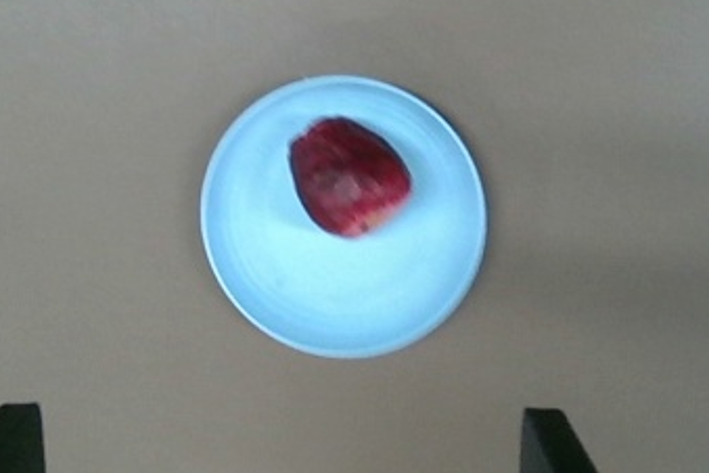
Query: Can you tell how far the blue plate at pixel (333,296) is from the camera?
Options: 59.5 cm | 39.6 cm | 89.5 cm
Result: 59.5 cm
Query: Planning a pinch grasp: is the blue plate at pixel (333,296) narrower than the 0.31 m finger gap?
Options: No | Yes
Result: Yes
